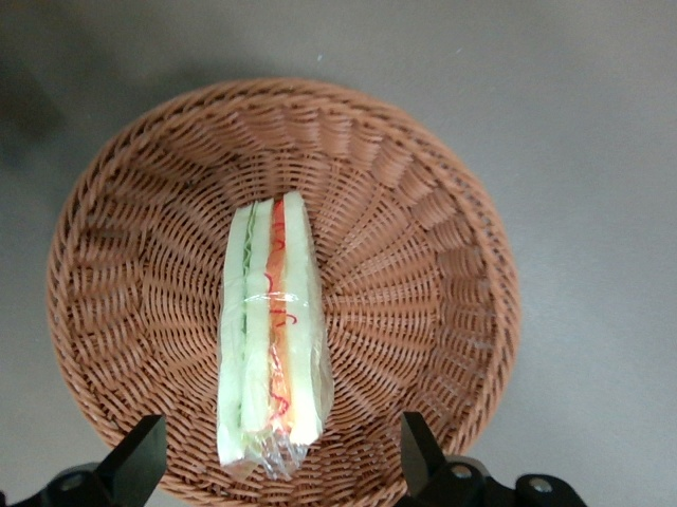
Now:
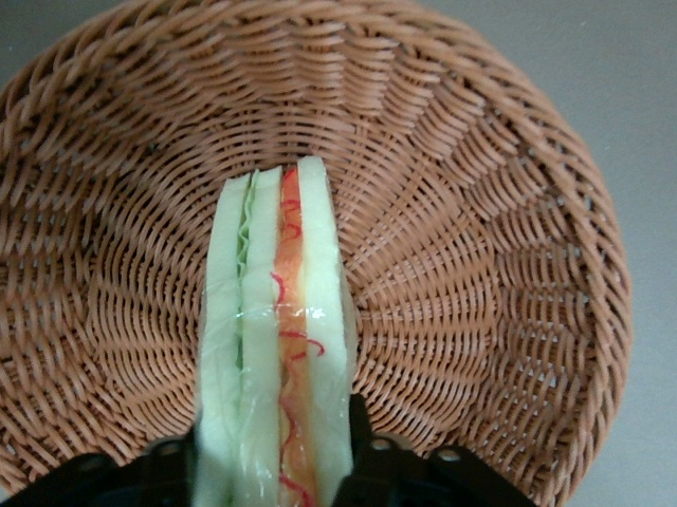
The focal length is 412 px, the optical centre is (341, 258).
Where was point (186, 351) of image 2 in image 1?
[213, 328]
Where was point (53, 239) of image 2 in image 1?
[121, 249]
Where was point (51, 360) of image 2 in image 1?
[118, 336]
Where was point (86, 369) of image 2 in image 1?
[141, 343]
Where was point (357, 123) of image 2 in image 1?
[332, 163]
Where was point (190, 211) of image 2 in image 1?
[216, 227]
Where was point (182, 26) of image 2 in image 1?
[213, 111]
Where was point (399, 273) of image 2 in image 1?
[364, 268]
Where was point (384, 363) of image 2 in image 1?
[356, 334]
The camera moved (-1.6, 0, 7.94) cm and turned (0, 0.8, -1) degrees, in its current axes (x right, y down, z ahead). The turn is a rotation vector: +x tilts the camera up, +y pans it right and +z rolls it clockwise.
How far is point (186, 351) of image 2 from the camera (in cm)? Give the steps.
In image 1: (213, 328)
Lens distortion: small
Corrected for the turn = (213, 328) rotated by (0, -0.8, 1) degrees = (205, 326)
Parallax in y = 326 - 351 = -25 px
Pixels from centre = 326 - 258 = 68 px
Depth = (focal length * move down - pixels from centre * move ahead) / parallax = (412 * 0 - 68 * 7.94) / (-25) = (0 - 539.92) / (-25) = -539.92 / (-25) = 21.6 cm
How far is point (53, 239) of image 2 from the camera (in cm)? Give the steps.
In image 1: (121, 249)
Lens distortion: small
Corrected for the turn = (121, 249) rotated by (0, -0.8, 1) degrees = (114, 245)
Parallax in x = 114 - 53 = 61 px
Pixels from centre = 114 - 341 = -227 px
Depth = (focal length * move right - pixels from centre * move ahead) / parallax = (412 * (-1.6) - (-227) * 7.94) / 61 = (-659.2 - (-1802.38)) / 61 = 1143.18 / 61 = 18.7 cm
